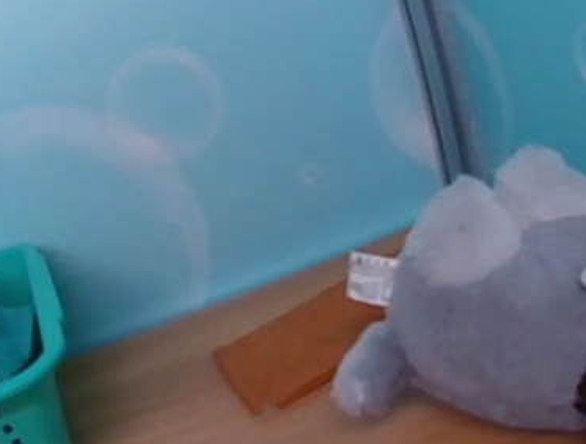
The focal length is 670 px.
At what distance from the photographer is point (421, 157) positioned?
0.633 metres

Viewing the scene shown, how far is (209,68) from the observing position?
0.559 meters

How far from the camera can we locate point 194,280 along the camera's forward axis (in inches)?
24.08

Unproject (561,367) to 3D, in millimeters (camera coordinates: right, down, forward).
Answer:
(123, 65, 276)

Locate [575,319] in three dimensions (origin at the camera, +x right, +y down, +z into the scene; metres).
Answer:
(0.128, 0.043, 0.274)

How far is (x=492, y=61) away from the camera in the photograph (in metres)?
0.528

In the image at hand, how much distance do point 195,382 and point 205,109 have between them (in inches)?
9.30

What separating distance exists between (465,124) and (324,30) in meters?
0.156

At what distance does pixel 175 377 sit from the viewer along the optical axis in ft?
1.592

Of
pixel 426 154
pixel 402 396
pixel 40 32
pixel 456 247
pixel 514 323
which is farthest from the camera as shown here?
pixel 426 154

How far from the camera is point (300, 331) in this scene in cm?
46.9

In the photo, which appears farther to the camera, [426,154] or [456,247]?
[426,154]

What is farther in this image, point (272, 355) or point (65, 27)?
point (65, 27)

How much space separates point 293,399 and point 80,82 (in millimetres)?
317

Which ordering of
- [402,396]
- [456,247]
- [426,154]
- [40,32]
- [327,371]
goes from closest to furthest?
[456,247] < [402,396] < [327,371] < [40,32] < [426,154]

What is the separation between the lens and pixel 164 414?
44.2 centimetres

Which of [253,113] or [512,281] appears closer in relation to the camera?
[512,281]

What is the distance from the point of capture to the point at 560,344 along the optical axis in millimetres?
276

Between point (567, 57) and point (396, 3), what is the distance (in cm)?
20.1

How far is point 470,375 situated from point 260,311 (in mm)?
263

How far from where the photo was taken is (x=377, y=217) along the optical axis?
0.640 metres

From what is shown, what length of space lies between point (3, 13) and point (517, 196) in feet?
1.406

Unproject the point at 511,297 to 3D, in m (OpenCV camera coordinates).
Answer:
(0.100, 0.034, 0.288)
